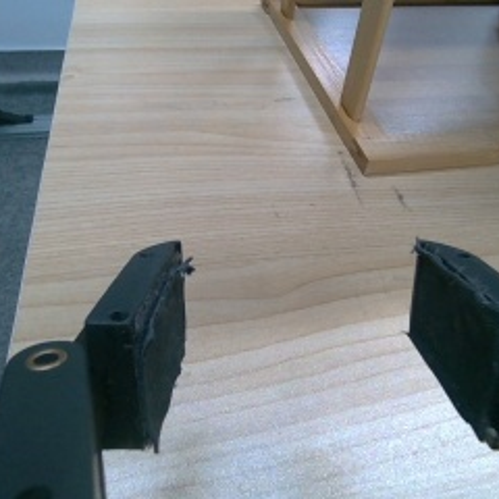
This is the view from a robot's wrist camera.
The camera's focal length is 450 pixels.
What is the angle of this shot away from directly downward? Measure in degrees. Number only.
41

